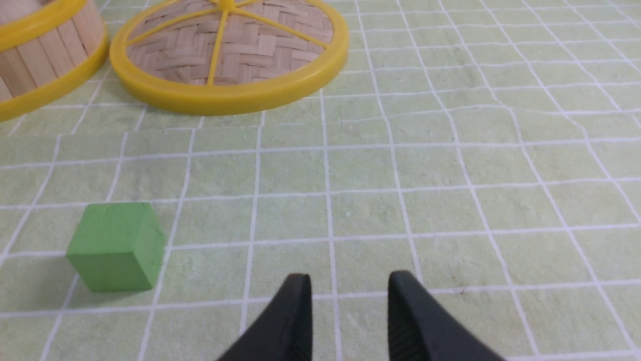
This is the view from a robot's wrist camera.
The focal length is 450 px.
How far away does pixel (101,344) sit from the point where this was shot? about 222 mm
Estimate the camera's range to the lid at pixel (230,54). about 360 mm
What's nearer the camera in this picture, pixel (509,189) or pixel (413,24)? pixel (509,189)
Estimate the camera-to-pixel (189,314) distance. about 231 mm
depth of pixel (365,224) about 268 mm
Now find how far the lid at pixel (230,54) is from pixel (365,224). about 184 mm
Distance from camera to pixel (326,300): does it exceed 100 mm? yes
